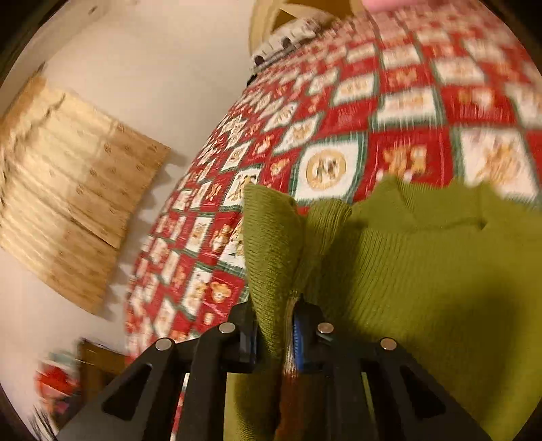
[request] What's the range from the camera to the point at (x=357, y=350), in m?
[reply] 0.064 m.
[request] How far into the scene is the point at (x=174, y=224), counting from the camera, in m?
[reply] 0.556 m.
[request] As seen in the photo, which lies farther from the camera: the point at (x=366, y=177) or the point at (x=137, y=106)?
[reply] The point at (x=137, y=106).
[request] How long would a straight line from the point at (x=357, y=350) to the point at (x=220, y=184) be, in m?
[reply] 0.427 m.
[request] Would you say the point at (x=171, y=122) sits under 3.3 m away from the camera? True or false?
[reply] True.
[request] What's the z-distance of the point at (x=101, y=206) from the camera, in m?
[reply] 1.201 m.
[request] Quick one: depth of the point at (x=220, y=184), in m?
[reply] 0.436 m.
